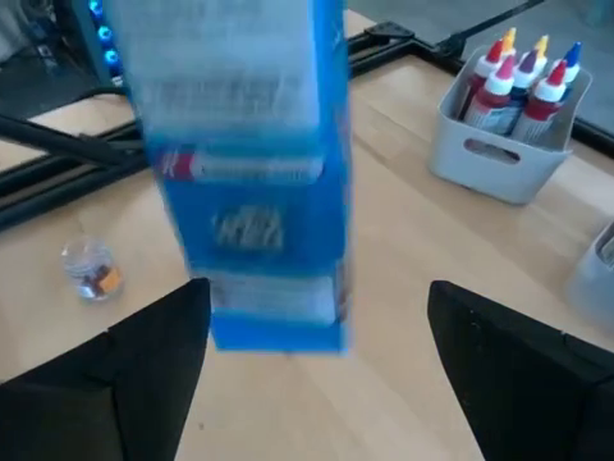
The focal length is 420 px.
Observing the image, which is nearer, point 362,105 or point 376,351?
point 376,351

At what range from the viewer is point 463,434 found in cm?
32.1

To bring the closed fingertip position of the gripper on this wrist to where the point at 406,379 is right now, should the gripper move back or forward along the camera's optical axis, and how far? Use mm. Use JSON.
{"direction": "forward", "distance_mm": 236}

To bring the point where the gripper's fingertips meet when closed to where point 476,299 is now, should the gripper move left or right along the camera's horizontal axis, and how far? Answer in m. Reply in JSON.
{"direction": "right", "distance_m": 0.033}

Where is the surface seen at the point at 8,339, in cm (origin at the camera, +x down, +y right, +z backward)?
(9.6, -26.2, -35.0)

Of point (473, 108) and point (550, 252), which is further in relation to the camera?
point (473, 108)

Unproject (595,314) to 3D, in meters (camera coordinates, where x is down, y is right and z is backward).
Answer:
(0.075, 0.257, -0.384)

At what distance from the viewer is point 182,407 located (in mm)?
85

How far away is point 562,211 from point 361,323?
0.276 metres

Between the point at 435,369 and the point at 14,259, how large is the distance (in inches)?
16.33

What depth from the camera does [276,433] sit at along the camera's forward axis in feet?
1.030

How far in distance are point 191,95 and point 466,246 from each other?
412 millimetres

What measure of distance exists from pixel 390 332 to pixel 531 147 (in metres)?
0.230

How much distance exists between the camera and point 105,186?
0.472 metres

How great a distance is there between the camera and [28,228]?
0.429m

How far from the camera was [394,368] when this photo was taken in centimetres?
35.2

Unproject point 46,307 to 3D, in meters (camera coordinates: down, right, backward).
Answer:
(0.072, -0.241, -0.371)

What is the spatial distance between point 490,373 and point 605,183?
538mm

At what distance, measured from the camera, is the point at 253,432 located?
12.35 inches

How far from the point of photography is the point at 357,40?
0.683 metres

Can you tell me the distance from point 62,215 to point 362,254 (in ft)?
1.076

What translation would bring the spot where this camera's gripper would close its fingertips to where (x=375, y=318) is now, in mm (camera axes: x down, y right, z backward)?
(61, 57, -271)

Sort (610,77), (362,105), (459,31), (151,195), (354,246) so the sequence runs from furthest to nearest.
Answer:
(459,31)
(610,77)
(362,105)
(151,195)
(354,246)

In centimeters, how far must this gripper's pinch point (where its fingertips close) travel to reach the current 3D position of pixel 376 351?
27.1

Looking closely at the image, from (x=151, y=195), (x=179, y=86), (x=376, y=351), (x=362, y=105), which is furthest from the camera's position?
(x=362, y=105)

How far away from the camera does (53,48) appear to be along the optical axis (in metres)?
1.826

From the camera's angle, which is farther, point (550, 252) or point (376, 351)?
point (550, 252)
